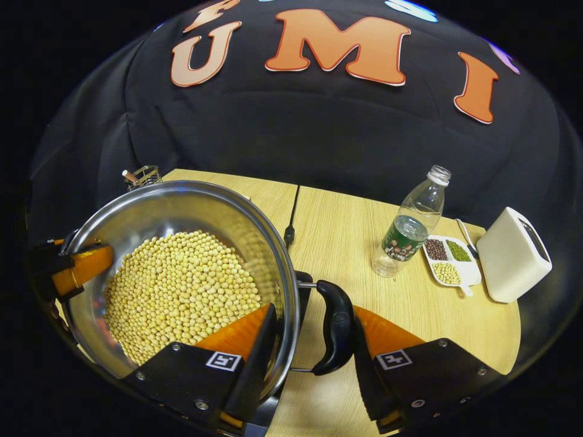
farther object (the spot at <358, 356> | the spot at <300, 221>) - the spot at <300, 221>
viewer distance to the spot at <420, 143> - 431 mm
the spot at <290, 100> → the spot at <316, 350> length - 618 mm
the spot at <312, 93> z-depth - 414 mm
